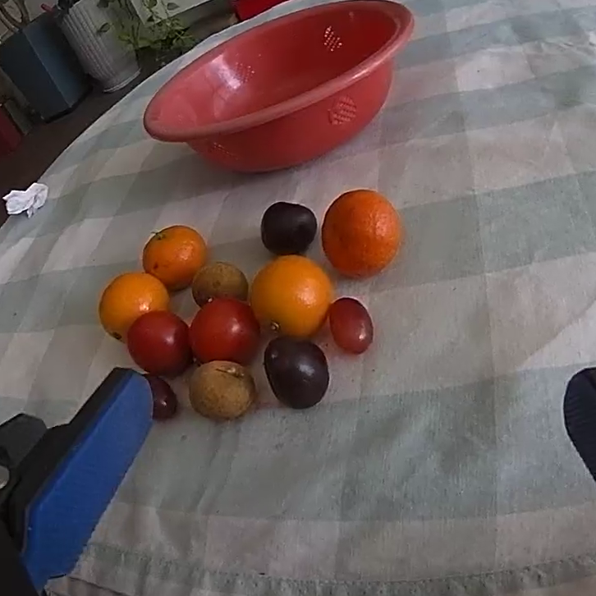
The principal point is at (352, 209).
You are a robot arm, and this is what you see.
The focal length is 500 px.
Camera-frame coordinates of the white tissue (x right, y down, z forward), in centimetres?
(-32.4, -2.7, 42.1)
